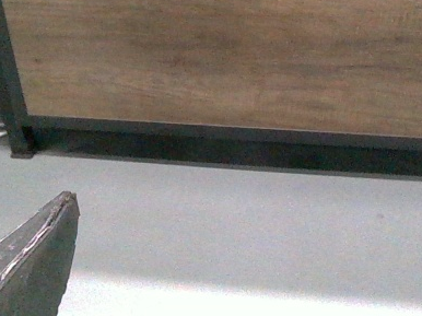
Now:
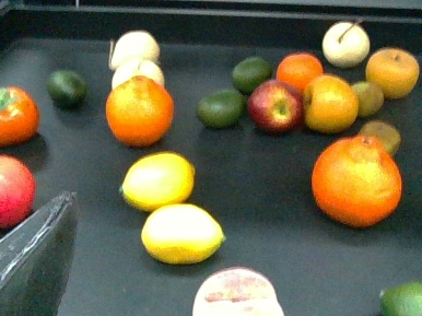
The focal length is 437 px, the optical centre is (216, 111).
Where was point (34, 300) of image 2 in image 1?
on the gripper
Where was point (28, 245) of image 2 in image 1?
on the gripper
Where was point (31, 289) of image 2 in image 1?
on the gripper
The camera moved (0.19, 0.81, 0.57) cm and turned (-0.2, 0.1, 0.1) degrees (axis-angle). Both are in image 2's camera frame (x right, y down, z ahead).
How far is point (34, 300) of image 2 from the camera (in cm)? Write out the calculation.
In image 1: it moves with the camera, so can't triangulate
Depth by eye: about 8.0 cm
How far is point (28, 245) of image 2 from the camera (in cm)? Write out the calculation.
In image 1: it moves with the camera, so can't triangulate
Depth by eye: about 7.8 cm
